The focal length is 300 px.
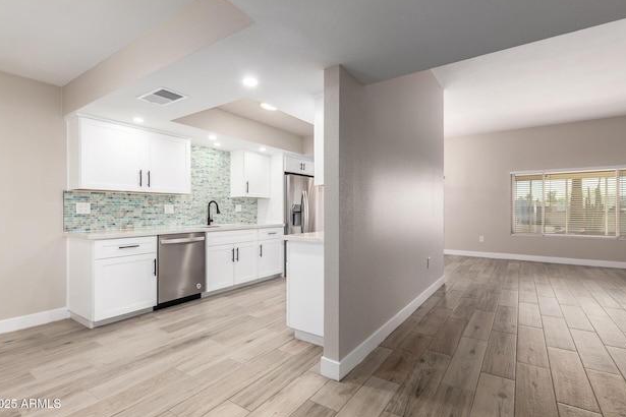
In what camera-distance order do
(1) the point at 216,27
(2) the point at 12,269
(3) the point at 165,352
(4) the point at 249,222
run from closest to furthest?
(1) the point at 216,27 < (3) the point at 165,352 < (2) the point at 12,269 < (4) the point at 249,222

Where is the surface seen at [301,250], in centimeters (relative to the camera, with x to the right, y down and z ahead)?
(-10, 37, 260)

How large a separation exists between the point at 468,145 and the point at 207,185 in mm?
5800

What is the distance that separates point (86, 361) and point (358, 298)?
7.02 feet

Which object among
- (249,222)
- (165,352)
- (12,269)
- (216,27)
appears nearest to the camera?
(216,27)

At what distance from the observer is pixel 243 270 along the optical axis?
435 centimetres

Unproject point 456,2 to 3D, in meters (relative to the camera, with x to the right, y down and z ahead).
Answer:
(0.70, -1.00, 1.45)

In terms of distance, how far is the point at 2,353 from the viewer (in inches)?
97.2

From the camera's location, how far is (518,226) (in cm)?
645

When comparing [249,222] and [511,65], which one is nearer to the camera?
[511,65]

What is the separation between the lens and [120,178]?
3406 mm

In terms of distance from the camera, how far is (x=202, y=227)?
163 inches

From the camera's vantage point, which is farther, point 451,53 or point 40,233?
point 40,233

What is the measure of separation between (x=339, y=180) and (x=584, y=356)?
2347 millimetres

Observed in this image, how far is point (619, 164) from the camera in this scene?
5.50m

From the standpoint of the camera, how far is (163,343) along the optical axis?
2607 millimetres

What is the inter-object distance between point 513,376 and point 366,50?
2.39 metres

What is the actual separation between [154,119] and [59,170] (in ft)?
3.74

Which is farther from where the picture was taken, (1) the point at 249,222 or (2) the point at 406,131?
(1) the point at 249,222

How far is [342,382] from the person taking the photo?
6.64 ft

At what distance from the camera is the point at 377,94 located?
260cm

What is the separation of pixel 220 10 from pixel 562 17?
6.15 ft

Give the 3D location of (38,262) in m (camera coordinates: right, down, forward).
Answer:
(-2.84, 0.56, 3.12)
